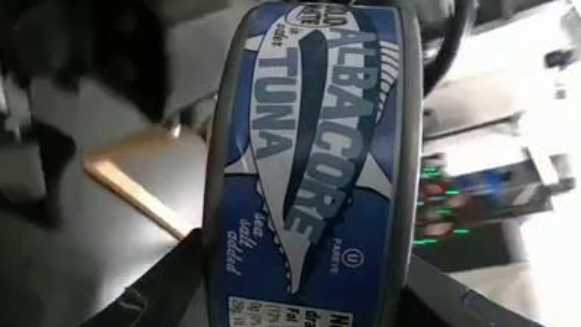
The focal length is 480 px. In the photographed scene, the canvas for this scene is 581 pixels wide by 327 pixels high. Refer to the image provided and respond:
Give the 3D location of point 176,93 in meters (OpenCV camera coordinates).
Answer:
(-0.042, -0.026, 0.173)

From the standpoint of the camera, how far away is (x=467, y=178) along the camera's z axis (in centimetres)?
470.6

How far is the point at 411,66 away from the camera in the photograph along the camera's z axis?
0.282 ft

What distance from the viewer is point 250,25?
0.093 m

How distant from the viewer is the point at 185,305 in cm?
7.0

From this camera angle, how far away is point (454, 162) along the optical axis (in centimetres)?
470.6

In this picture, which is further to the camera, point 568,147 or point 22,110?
point 568,147

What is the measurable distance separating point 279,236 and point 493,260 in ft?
17.501

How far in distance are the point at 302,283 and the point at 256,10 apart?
0.054 m

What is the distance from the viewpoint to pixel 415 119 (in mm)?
82

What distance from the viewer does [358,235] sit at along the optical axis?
0.079 meters

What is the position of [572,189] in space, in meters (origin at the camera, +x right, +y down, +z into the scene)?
(2.312, 0.221, 4.155)

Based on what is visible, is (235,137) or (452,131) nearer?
(235,137)

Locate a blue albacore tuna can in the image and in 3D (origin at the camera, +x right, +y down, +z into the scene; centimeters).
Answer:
(314, 176), at (0.4, 0.2, 8.0)

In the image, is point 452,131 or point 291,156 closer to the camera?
point 291,156

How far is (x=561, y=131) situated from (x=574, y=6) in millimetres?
972

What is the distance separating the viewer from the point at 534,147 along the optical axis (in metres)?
4.318

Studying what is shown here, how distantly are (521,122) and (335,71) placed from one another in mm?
4705
